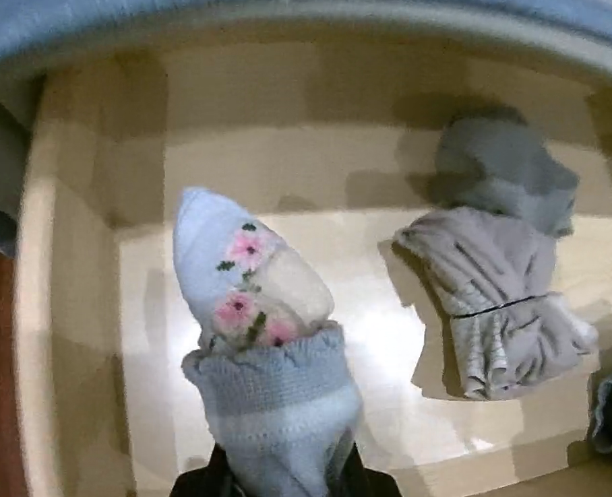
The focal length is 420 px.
Prompt: what depth is pixel (296, 460) at
A. 5.1 centimetres
B. 8.3 centimetres
Response: B.

Prompt: What's the distance to pixel (21, 89) from the camera position?
A. 21.7 centimetres
B. 14.4 centimetres
Response: B.

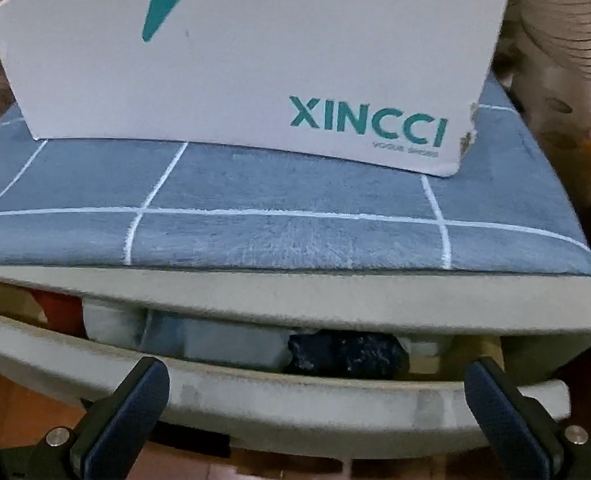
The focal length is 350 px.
Prompt: what depth is pixel (390, 126) at
A. 14.6 centimetres
B. 31.4 centimetres
Response: A.

Prompt: What's the distance to pixel (180, 395) from the camera position?
A. 18.7 centimetres
B. 12.4 centimetres
C. 8.2 centimetres
D. 28.3 centimetres
Response: B.

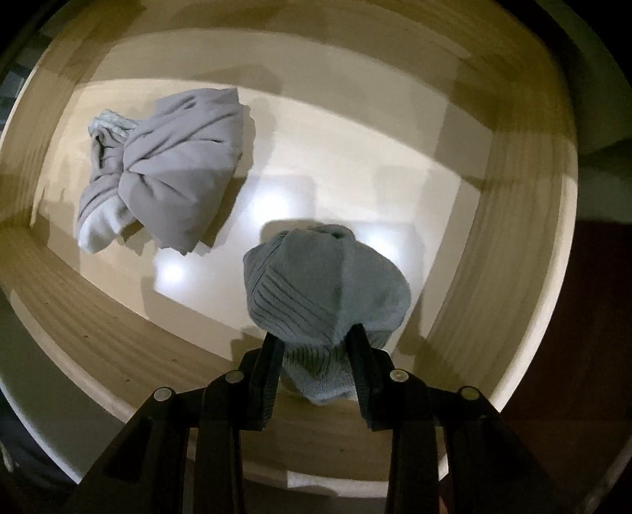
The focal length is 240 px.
Prompt: what depth is pixel (290, 308) at
A. 4.0 centimetres
B. 8.7 centimetres
C. 1.8 centimetres
Response: B.

Prompt: What's the distance to pixel (419, 187) from the camera position?
A. 16.9 centimetres
B. 11.5 centimetres
C. 24.9 centimetres
D. 7.8 centimetres
Response: B.

